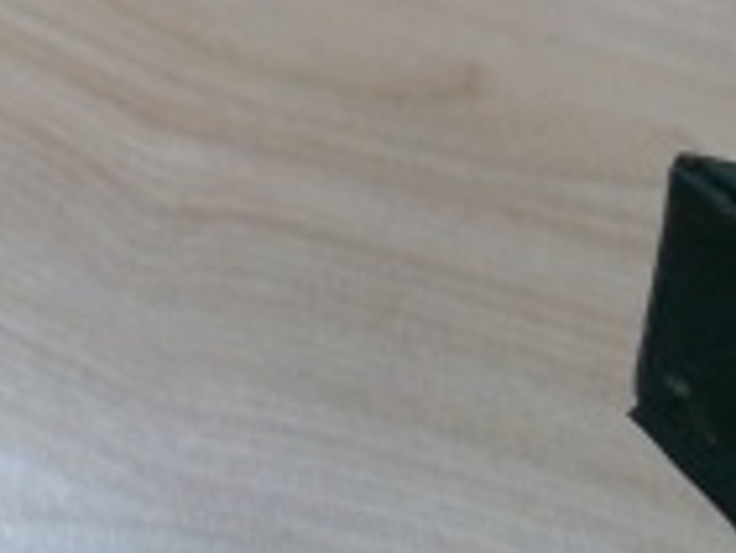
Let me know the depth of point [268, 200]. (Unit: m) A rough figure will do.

0.19

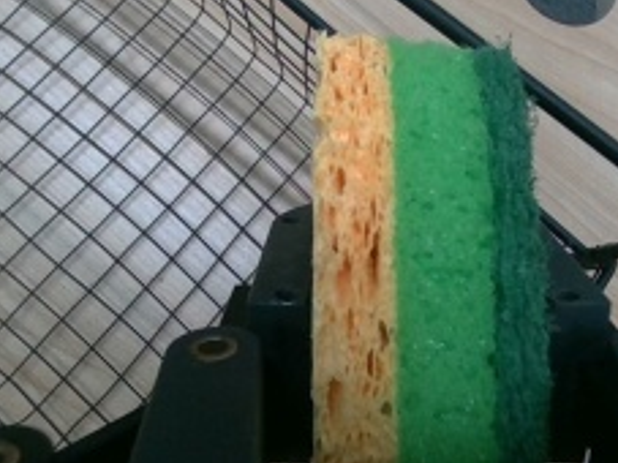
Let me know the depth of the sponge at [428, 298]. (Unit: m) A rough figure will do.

0.06

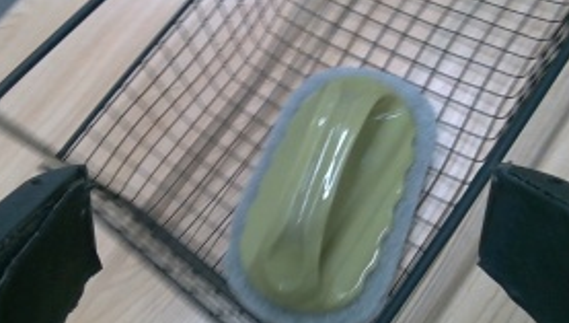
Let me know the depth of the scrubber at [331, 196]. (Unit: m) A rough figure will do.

0.20

